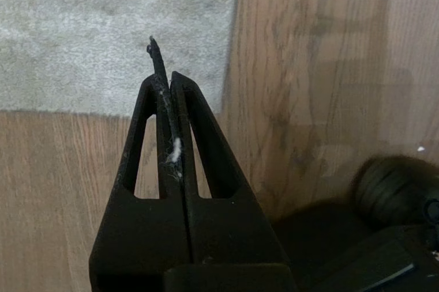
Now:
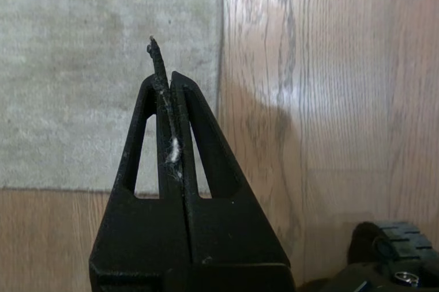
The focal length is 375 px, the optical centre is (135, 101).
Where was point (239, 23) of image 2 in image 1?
out of view
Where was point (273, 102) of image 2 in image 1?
[312, 1]
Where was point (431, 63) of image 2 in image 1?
out of view
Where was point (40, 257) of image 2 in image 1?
[24, 179]
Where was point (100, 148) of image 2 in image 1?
[81, 63]
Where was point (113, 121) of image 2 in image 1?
[95, 28]
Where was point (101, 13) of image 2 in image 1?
out of view
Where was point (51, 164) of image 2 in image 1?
[20, 83]
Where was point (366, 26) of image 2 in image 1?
out of view
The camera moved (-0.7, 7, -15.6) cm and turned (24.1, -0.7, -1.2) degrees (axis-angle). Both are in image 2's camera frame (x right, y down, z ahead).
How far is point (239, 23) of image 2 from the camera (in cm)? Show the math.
In image 1: out of view, so can't triangulate
Depth by eye ≈ 60.1 cm
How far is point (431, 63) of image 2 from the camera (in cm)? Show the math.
In image 1: out of view, so can't triangulate
Depth by eye ≈ 58.6 cm
